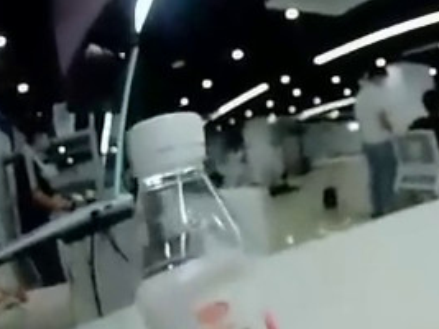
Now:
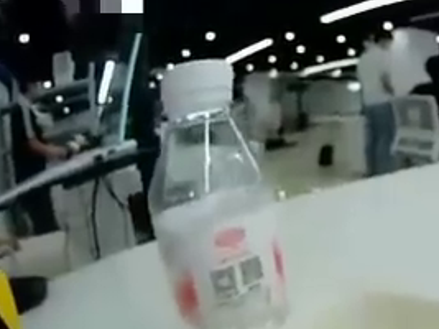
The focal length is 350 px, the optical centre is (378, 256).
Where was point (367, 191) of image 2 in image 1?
[371, 234]
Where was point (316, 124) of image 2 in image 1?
[318, 167]
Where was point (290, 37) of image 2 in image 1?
[285, 80]
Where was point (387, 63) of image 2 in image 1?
[383, 100]
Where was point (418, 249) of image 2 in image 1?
[426, 293]
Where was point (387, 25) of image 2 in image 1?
[380, 62]
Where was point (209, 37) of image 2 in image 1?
[206, 84]
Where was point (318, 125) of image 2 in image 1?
[320, 168]
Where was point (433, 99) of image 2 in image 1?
[432, 133]
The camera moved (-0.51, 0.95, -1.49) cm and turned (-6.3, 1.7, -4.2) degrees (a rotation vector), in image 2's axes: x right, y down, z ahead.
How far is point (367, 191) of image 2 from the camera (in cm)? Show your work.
Same point in image 1: (371, 234)
Lens distortion: small
Without the rotation = (371, 234) rotated by (6.3, -1.7, 4.2) degrees = (364, 194)
Parallax in x = 364 - 367 = -3 px, too small to triangulate
Estimated depth ≈ 61.9 cm
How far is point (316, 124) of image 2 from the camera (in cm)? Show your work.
Same point in image 1: (318, 167)
Lens distortion: too large to triangulate
Estimated depth ≈ 496.6 cm
